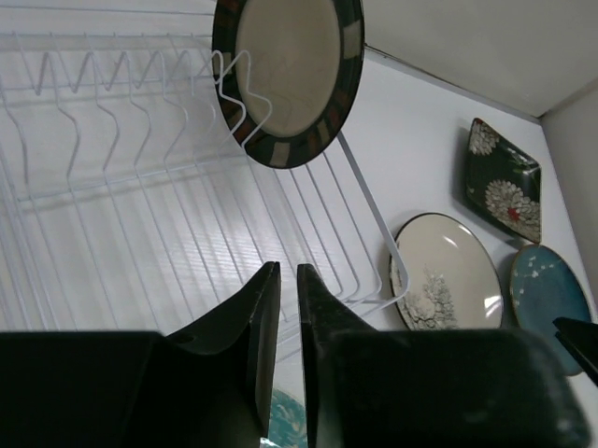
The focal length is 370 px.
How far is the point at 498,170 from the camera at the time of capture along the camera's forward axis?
26.32 inches

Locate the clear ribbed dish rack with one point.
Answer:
[121, 205]

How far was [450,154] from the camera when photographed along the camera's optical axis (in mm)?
637

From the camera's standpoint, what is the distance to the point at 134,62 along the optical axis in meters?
0.418

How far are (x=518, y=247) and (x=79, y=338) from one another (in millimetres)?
728

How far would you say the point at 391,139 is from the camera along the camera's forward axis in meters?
0.578

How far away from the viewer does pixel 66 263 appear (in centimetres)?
32.4

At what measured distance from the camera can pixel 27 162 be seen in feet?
1.102

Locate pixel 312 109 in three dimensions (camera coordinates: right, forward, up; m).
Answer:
(0.010, 0.335, 0.110)

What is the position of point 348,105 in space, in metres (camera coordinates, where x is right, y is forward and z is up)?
(0.039, 0.299, 0.102)

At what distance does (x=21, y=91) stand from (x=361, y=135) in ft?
1.352

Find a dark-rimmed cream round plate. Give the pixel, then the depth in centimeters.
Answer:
(285, 65), 34.8 centimeters

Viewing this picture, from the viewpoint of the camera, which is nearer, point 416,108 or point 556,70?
point 416,108

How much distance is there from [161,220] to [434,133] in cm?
48.5

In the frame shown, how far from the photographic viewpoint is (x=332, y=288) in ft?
1.449

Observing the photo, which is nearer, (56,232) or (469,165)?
(56,232)

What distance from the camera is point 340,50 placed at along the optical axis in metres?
0.295

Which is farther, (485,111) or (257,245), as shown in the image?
(485,111)

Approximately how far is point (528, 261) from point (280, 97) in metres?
0.511
